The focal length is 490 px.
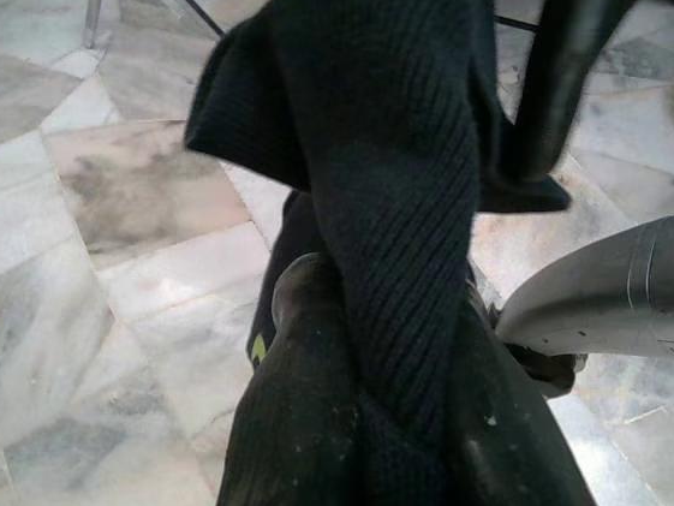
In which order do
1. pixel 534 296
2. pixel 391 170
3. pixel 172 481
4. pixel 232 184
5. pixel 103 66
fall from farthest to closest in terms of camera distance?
pixel 103 66 → pixel 232 184 → pixel 172 481 → pixel 534 296 → pixel 391 170

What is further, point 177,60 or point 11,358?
point 177,60

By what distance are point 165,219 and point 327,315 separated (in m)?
0.99

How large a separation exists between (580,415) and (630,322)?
1.919 feet

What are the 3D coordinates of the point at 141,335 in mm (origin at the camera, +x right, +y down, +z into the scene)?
(-360, 153, 889)

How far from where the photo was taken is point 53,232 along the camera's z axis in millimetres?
985

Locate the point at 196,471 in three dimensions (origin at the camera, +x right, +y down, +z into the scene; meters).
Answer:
(-0.231, 0.360, 0.791)

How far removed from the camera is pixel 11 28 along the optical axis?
123.9cm

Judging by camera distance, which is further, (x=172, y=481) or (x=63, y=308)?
(x=63, y=308)

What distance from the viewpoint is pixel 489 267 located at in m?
0.93

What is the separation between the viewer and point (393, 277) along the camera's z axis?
2.31 inches

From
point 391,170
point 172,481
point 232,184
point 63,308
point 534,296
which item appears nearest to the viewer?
point 391,170

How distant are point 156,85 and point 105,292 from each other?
522mm

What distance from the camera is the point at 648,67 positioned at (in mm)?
1139

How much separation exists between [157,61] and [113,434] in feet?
2.81

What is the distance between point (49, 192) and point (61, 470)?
56.2 cm

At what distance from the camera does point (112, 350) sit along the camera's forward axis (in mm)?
879

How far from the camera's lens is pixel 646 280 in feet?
1.00

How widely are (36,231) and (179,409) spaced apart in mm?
490

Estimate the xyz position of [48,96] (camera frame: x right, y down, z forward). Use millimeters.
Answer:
(-680, -368, 1140)

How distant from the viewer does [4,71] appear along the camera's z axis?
117.7 cm

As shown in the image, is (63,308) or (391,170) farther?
(63,308)

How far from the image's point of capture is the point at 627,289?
0.32m
